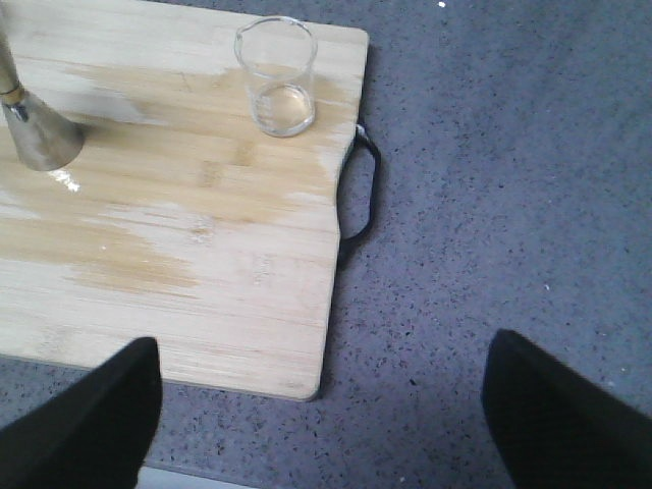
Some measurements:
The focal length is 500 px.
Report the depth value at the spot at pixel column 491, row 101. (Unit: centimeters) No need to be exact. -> 38
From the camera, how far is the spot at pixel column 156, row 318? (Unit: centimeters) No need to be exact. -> 28
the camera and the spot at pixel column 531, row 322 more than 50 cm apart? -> nope
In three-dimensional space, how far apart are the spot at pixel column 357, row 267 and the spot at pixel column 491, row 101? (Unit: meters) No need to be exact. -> 0.17
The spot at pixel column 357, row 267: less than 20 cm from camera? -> nope
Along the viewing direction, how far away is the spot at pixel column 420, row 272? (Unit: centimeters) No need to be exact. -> 32
